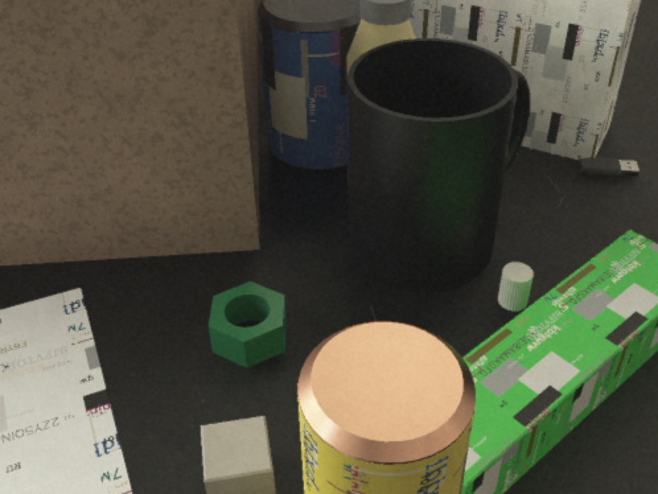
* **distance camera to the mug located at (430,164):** 15.5 inches
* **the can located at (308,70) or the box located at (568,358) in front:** The box
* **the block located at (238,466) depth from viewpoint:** 13.1 inches
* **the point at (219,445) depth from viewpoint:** 13.5 inches
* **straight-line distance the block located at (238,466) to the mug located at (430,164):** 6.7 inches
